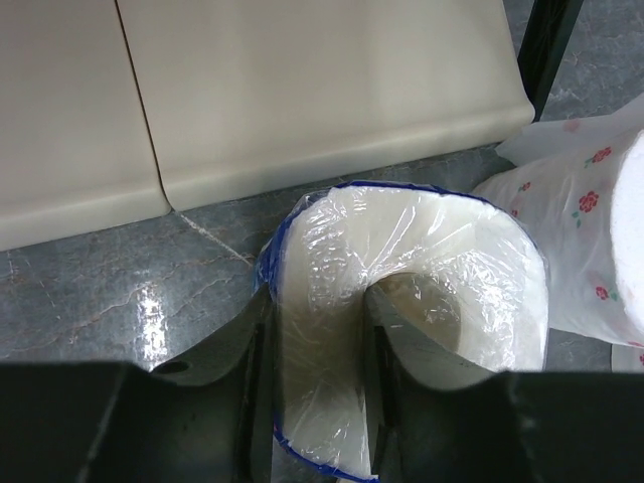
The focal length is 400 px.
Question: Depth to the surface at column 518, row 339, please. Round it. Spell it out.
Answer: fourteen centimetres

Question: Which one's further back, the surface at column 620, row 252 or the surface at column 158, row 123?
Answer: the surface at column 158, row 123

Question: Judging from the image, how far is the surface at column 425, row 257 from the surface at column 579, row 361? Round it. Spell it out.
Answer: twenty-three centimetres

Question: In the actual world, the surface at column 238, row 120 is how far from the surface at column 158, row 123? Round it. Spell it out.
Answer: four centimetres

Question: I'd like the distance from the camera to the surface at column 238, row 120. Round it. Spell it out.
Answer: twenty-one centimetres

Question: Checking: how far is the surface at column 494, row 348 from the surface at column 620, row 252? Round it. Spell it out.
Answer: seven centimetres

Question: Range to the surface at column 579, row 361? Round it. Spell it out.
Answer: twenty-eight centimetres

Question: Tell me if the surface at column 425, row 257 is beyond 8 centimetres from the camera. Yes or no?
Answer: yes

